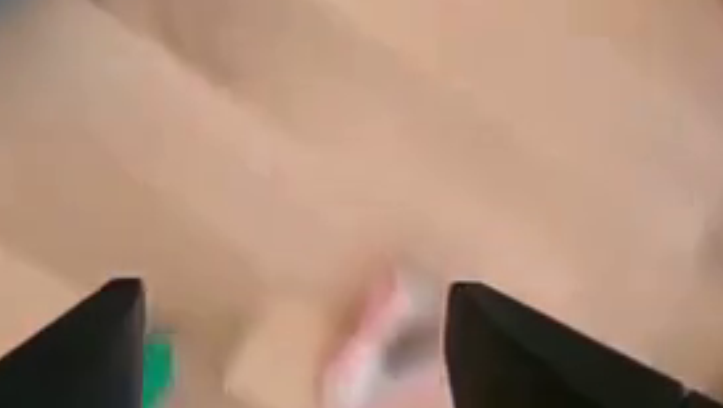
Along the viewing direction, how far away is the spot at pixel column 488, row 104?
34.3 centimeters
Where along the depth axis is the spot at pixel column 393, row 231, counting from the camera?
33.8 centimeters
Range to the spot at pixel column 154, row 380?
30.3 centimeters
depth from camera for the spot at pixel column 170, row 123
31.1 centimeters
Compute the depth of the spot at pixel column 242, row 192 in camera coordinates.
32.0 centimeters
